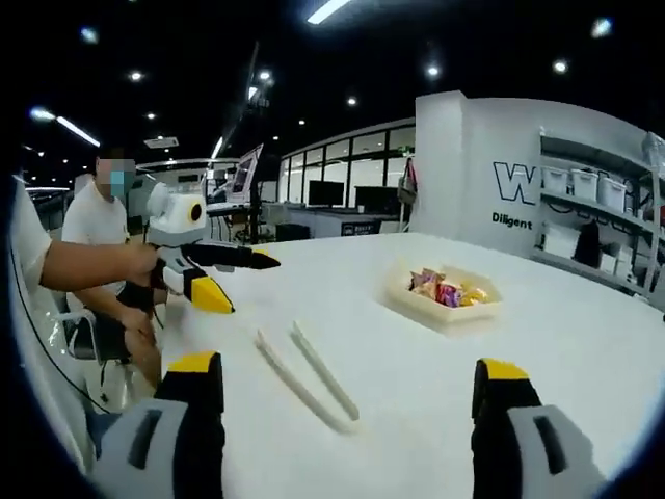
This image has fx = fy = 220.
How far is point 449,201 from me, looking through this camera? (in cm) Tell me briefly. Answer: Point 449,201 appears at a camera distance of 235.9 cm.
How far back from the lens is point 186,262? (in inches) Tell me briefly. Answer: Along the camera's viewing axis, point 186,262 is 7.7 in out.
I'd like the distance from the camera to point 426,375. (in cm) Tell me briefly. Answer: Point 426,375 has a depth from the camera of 18.5 cm.
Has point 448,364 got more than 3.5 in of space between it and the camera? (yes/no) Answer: Yes
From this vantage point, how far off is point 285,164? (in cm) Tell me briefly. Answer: Point 285,164 sits 541.1 cm from the camera.
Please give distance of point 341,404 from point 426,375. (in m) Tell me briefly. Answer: From point 341,404 to point 426,375 it is 0.090 m.
